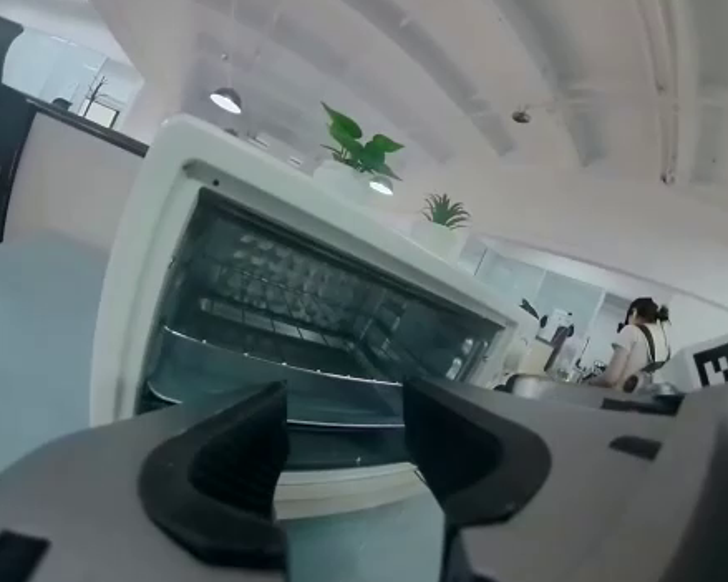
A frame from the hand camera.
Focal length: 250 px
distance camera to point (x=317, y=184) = 11.9 centimeters.
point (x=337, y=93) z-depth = 332.2 centimeters.
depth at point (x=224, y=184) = 10.1 centimeters.
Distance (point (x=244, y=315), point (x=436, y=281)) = 29.4 centimeters.
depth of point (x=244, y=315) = 35.5 centimeters.
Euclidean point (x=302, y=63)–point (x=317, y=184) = 435.3 centimeters.
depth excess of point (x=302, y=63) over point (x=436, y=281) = 259.5 centimeters.
